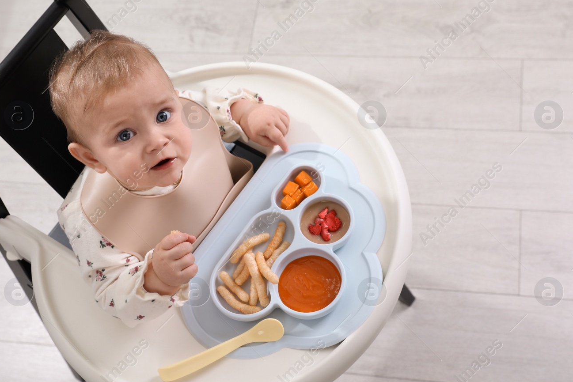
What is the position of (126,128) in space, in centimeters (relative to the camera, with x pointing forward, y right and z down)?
(72, -20, -8)

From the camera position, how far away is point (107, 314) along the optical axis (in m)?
0.83

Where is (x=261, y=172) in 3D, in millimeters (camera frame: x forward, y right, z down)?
(893, -40, -29)

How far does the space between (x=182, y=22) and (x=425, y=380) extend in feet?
4.20

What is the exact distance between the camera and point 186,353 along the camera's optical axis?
0.78 m

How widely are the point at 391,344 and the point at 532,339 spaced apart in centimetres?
32

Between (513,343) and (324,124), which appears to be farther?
(513,343)

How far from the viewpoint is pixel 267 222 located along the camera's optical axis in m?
0.85

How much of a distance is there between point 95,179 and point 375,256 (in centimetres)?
42

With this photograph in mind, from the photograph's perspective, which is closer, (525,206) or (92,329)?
(92,329)

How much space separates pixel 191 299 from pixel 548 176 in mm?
1056

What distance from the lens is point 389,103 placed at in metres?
1.60

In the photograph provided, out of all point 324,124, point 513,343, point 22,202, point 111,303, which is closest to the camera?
point 111,303

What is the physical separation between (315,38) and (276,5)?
0.19m

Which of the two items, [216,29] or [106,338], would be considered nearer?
[106,338]

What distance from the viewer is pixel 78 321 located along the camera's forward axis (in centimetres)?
83

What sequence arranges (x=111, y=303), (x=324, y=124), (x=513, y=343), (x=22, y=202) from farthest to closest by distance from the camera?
(x=22, y=202)
(x=513, y=343)
(x=324, y=124)
(x=111, y=303)

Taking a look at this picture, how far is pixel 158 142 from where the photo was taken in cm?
72

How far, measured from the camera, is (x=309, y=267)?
0.81m

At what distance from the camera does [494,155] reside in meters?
1.50

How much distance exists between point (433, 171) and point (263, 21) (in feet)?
2.34

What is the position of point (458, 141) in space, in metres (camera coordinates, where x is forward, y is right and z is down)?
(1.53, 0.46, -0.13)

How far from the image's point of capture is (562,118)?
152 centimetres
